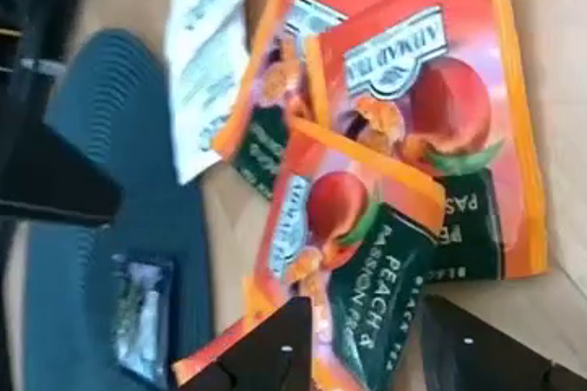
To grasp the red-orange tea sachet at pixel (x=413, y=67), the jaws have to slide right.
Moving straight along its axis, the tool tip reaches the level of the red-orange tea sachet at pixel (x=413, y=67) after 1.1in.
The end-effector-frame vertical offset from the gripper line to the red-orange tea sachet at pixel (x=413, y=67) comes out to 1.9in up.
